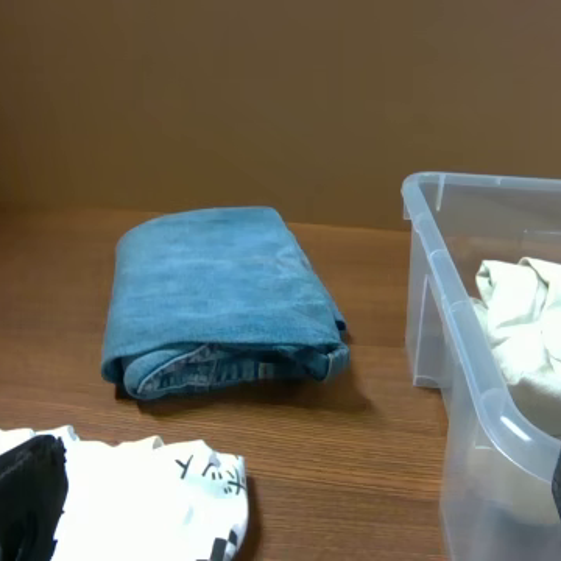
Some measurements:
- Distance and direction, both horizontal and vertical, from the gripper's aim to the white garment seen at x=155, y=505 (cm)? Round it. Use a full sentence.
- Before approaching the white garment seen at x=155, y=505, the arm must first move 8 cm to the left and 13 cm down.
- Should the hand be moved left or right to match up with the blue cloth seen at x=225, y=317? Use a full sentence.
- Horizontally, the blue cloth is offset from the gripper to the left.
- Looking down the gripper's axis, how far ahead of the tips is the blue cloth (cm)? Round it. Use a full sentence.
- Measured along the approach axis, the fingertips are short of the blue cloth by 23 cm.
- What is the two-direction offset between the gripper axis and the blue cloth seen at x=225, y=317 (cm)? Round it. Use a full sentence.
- The sideways and vertical offset from the gripper's axis to the blue cloth seen at x=225, y=317 is 6 cm to the left and 10 cm down.
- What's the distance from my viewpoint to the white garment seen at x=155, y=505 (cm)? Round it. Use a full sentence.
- The white garment seen at x=155, y=505 appears at a camera distance of 24 cm.
